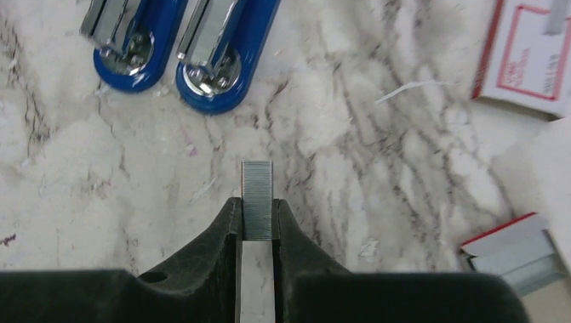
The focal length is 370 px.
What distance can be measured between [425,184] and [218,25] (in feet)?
0.401

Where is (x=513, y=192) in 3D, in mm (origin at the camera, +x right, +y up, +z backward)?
(110, -15, -180)

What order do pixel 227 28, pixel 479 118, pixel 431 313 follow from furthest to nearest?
pixel 479 118
pixel 227 28
pixel 431 313

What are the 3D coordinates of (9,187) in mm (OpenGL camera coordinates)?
(-145, -14, -188)

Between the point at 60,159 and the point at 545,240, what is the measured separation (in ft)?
0.783

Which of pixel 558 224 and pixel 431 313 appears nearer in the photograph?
pixel 431 313

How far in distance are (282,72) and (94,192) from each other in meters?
0.114

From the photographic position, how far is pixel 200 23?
161 mm

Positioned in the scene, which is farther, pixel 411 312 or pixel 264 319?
pixel 264 319

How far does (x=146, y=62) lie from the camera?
184 millimetres

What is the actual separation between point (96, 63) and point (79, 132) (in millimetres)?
37

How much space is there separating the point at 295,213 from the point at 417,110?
0.079 metres

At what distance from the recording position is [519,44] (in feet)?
0.577

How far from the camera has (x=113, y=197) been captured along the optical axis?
185 millimetres

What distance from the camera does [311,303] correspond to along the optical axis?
3.2cm

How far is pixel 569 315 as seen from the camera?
17.4cm

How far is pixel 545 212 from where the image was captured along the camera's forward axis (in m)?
0.179

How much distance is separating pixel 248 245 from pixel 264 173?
49 mm

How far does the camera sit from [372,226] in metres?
0.180

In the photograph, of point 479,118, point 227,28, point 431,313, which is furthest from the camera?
point 479,118

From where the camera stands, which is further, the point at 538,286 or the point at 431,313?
the point at 538,286

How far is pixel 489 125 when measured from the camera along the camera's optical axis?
18.3 centimetres

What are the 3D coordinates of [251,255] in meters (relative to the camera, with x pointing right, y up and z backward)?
(-0.017, -0.046, -0.181)
